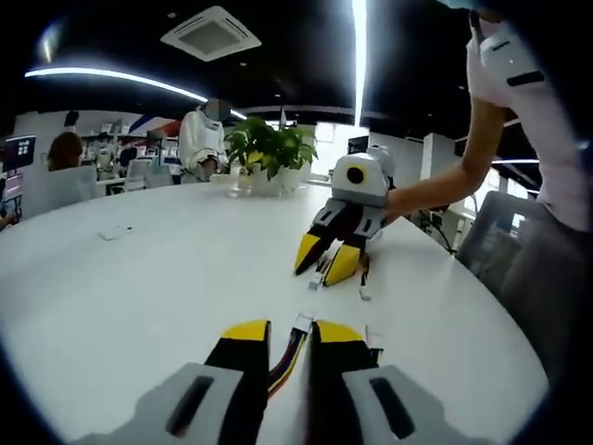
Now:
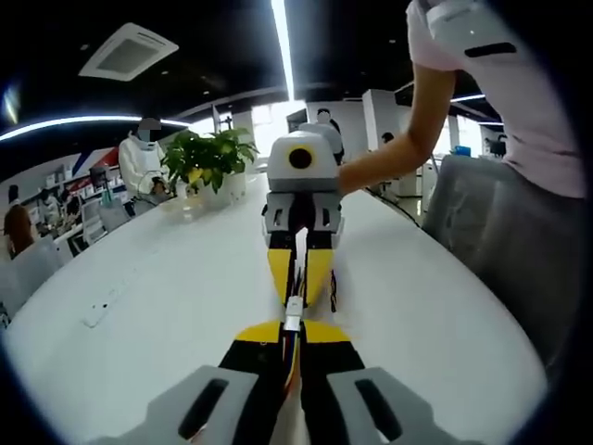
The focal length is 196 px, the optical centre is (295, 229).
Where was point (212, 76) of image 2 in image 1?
[287, 81]
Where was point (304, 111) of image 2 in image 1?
[366, 139]
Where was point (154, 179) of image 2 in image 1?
[209, 156]
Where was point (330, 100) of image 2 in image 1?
[393, 135]
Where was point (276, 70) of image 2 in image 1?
[348, 92]
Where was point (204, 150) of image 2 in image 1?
[268, 139]
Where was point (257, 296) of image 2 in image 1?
[286, 259]
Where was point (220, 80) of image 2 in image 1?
[293, 87]
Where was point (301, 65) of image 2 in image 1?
[372, 93]
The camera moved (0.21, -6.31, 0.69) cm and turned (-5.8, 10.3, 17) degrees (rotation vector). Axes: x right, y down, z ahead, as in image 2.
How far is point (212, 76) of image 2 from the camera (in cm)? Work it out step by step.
Same point in image 1: (287, 81)
Lens distortion: too large to triangulate
Depth by eye ≈ 275.1 cm
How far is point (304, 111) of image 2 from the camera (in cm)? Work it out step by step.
Same point in image 1: (366, 139)
Lens distortion: too large to triangulate
Depth by eye ≈ 252.4 cm
